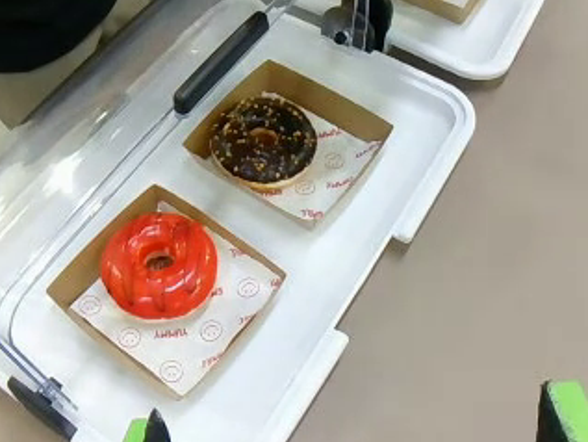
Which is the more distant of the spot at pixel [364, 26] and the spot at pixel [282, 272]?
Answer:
spot at pixel [364, 26]
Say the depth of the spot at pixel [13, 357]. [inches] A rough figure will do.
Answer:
14
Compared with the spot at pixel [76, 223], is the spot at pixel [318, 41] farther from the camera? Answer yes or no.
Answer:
yes
